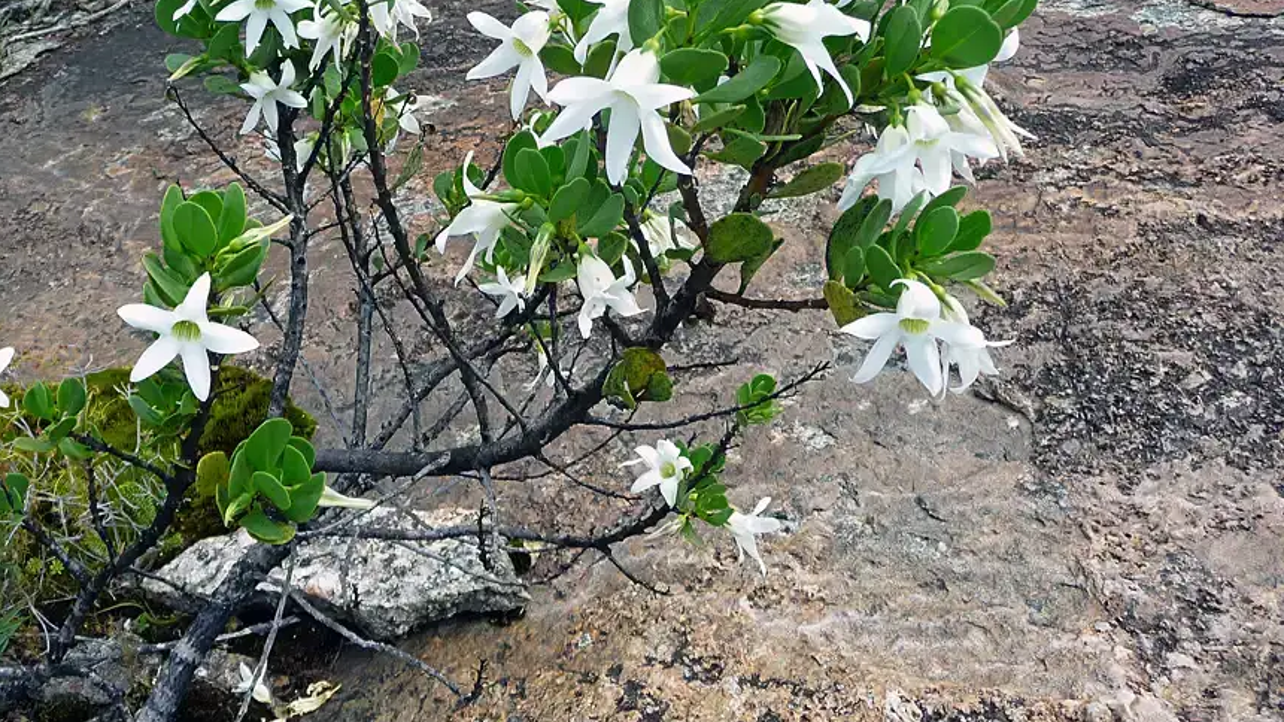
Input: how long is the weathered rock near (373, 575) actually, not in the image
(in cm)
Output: 22.1 cm.
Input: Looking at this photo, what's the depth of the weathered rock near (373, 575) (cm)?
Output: 81.1 cm.
